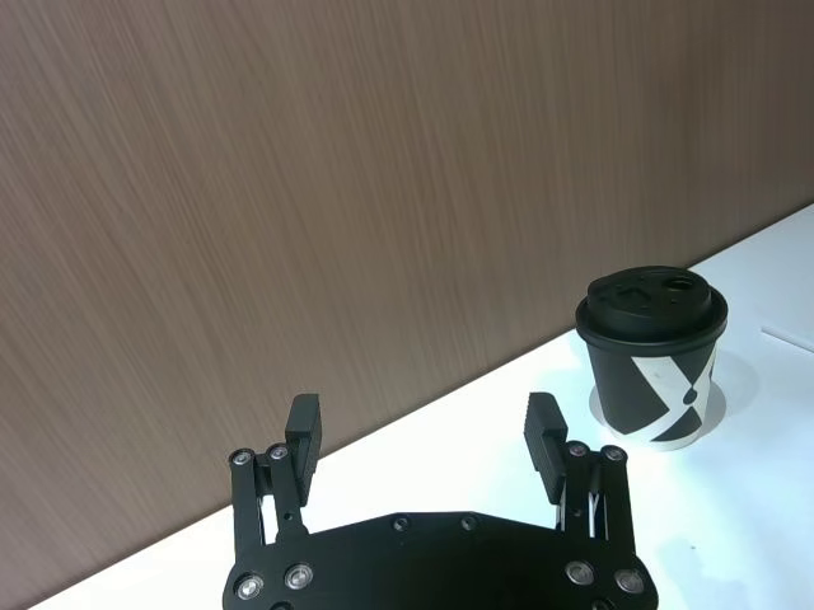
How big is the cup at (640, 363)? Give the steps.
True size ≈ 11.9 cm
Endpoints: (623, 438), (662, 267)
Apparent size = √((662 - 623)² + (438 - 267)²) = 175 px
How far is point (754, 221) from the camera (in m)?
0.581
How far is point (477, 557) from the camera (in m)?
0.113
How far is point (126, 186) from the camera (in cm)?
30.8
